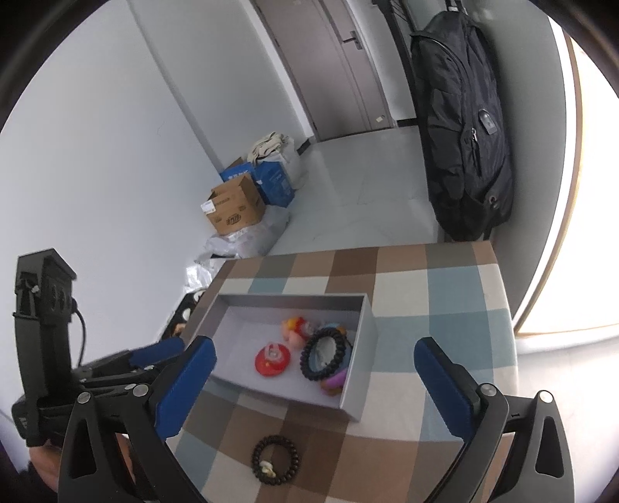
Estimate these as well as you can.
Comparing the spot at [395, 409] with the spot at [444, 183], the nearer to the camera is the spot at [395, 409].
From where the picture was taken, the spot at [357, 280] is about 0.29 metres away.
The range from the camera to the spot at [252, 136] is 1.55 metres.
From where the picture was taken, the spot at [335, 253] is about 0.34 metres away.
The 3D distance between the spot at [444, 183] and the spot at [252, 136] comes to 1.61 metres.
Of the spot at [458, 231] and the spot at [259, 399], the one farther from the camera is the spot at [458, 231].
